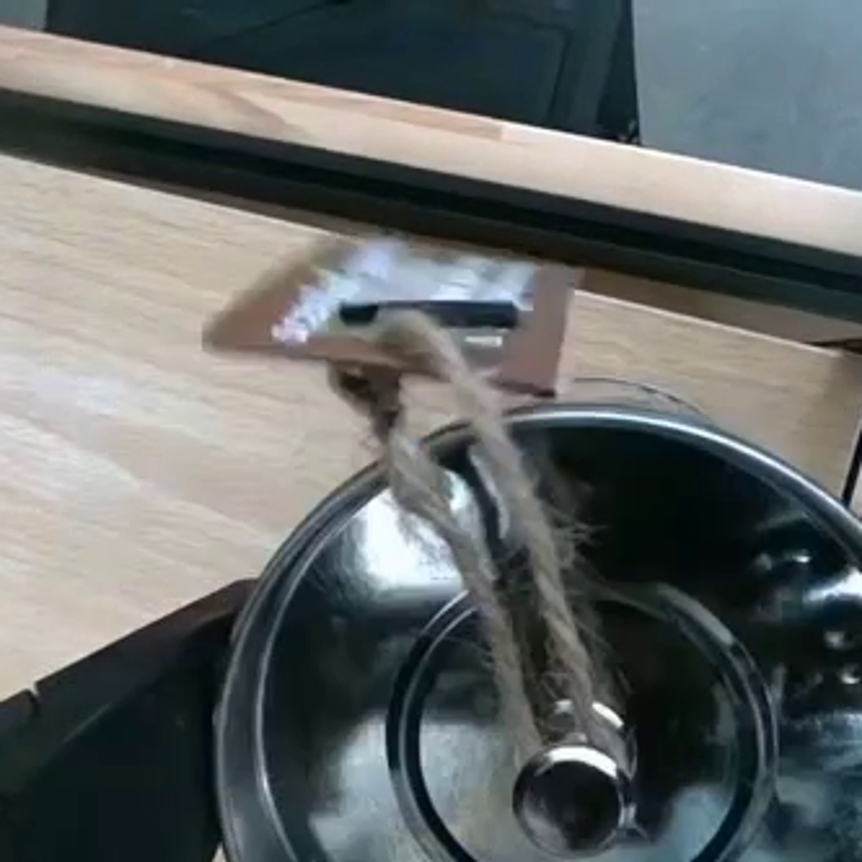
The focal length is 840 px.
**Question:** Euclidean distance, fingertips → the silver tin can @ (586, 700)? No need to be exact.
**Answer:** about 0.03 m

